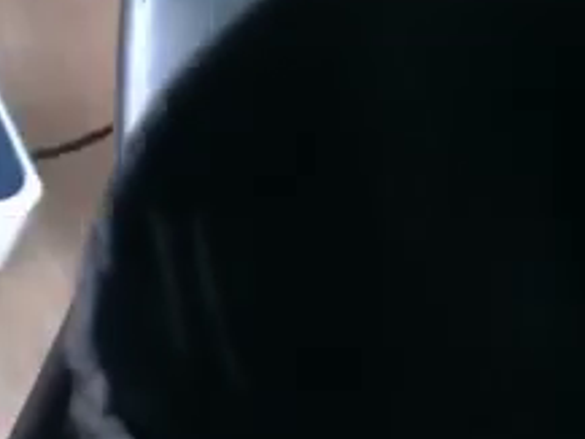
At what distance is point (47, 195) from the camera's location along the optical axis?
1.407 ft

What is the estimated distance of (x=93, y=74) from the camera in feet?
1.60

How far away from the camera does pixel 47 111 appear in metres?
0.45

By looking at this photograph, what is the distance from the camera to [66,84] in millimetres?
471
